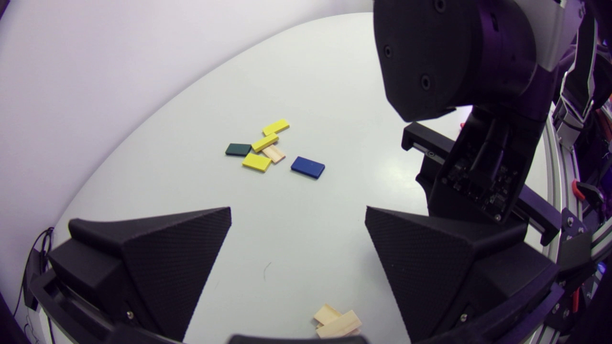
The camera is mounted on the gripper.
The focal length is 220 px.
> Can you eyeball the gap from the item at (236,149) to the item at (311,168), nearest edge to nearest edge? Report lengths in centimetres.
7.9 cm
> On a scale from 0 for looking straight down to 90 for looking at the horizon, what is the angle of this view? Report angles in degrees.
37°
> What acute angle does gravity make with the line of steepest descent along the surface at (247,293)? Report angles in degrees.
90°
